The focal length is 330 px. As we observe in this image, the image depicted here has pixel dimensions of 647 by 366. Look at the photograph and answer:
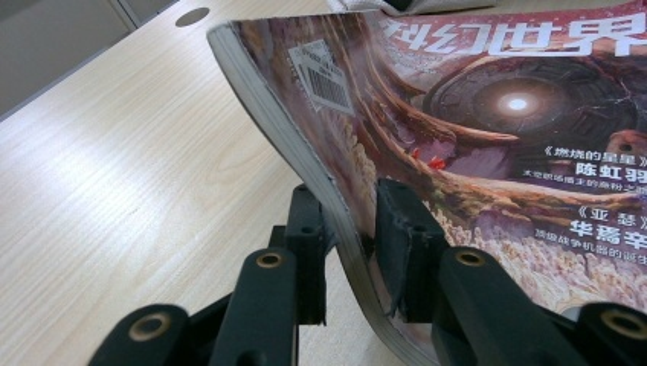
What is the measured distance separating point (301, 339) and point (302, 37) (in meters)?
0.13

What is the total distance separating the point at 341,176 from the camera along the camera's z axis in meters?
0.11

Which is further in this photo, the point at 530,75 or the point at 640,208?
the point at 530,75

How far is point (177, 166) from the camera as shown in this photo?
246mm

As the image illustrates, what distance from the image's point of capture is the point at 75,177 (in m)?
0.27

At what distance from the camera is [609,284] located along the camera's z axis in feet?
0.38

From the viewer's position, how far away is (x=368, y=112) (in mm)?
179

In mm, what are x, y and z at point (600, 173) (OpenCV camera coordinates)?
(128, -5, 152)

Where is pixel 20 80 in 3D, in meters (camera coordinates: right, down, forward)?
(-1.426, -0.486, 1.550)

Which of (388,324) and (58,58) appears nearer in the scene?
(388,324)

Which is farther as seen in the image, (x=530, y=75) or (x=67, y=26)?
(x=67, y=26)

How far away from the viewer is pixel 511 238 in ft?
0.44

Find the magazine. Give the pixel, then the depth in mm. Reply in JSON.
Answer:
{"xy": [489, 153], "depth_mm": 175}

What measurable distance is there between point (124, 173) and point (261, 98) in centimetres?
22.8

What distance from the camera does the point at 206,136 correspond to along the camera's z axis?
0.858ft

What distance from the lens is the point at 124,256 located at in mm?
205

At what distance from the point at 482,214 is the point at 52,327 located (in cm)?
23.8

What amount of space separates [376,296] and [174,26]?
0.46 meters
